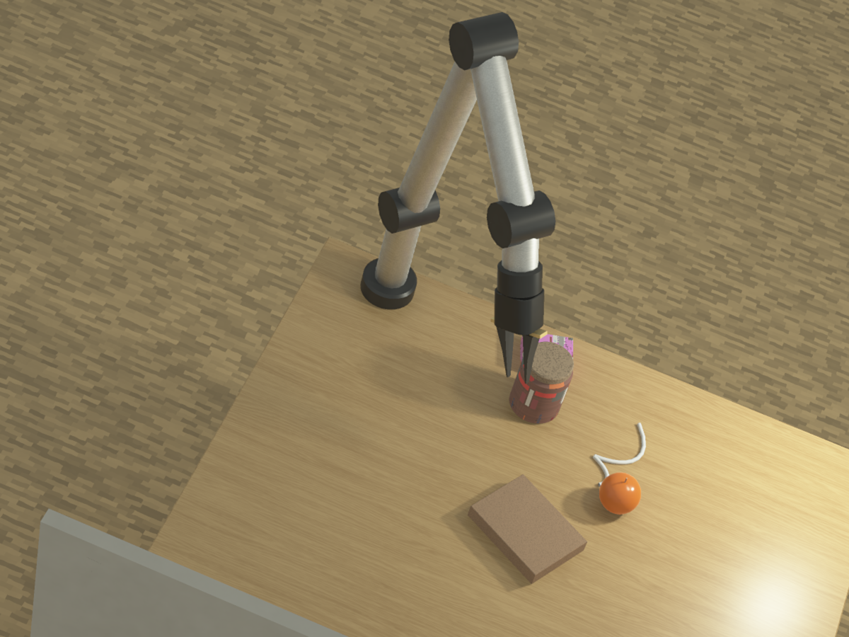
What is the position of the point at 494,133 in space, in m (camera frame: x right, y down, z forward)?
(0.097, -0.255, 2.930)

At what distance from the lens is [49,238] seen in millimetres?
4175

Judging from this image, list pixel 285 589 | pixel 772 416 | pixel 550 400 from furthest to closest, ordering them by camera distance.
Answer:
1. pixel 772 416
2. pixel 550 400
3. pixel 285 589

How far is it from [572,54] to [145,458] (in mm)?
1521

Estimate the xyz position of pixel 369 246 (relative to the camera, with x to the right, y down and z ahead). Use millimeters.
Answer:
(-112, -146, 4319)

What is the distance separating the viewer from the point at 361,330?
3346 millimetres

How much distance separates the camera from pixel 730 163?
468.0 cm

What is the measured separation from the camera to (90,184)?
168.74 inches

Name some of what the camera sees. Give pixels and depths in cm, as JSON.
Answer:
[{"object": "jar", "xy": [543, 384], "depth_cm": 321.6}]

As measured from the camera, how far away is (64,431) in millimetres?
3885

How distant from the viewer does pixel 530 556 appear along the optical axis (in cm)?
309.6

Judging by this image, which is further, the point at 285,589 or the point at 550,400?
the point at 550,400

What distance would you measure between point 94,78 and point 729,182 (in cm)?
138.7

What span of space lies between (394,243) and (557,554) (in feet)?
1.809

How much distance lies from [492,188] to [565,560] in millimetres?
1505

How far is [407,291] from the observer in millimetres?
3368

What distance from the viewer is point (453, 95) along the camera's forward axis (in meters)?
2.994
